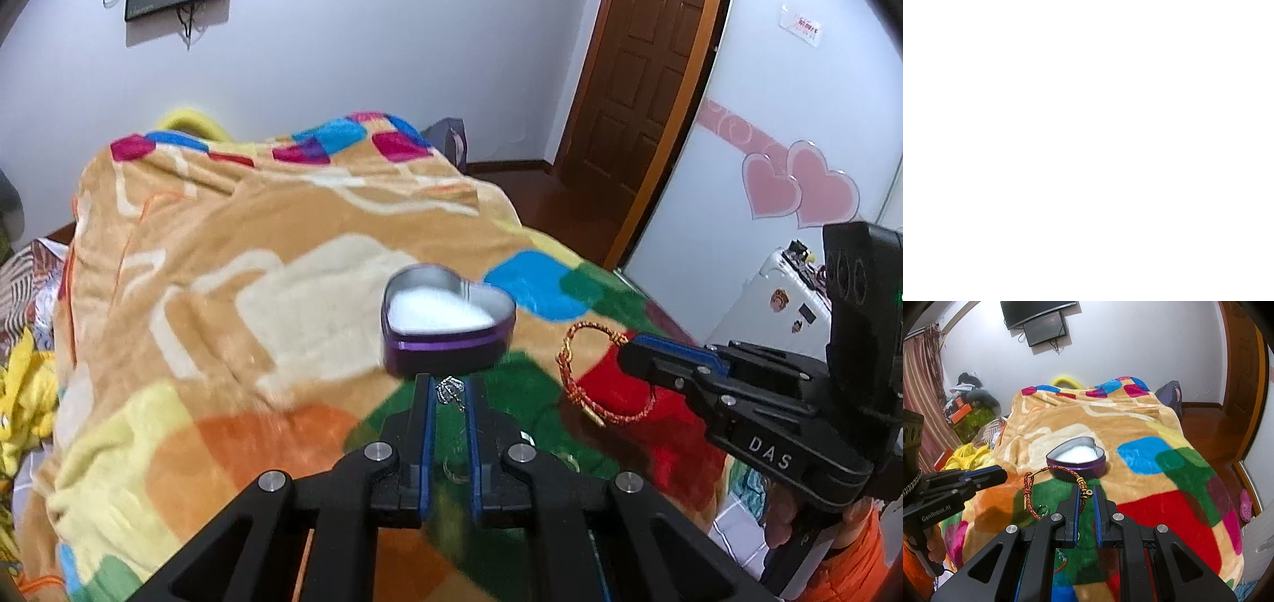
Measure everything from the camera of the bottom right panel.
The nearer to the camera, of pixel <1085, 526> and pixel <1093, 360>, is pixel <1085, 526>.
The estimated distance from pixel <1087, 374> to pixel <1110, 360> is 27.2cm.
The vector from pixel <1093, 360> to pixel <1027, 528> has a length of 148.2cm.
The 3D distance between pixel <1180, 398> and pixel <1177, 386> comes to 13.1cm.
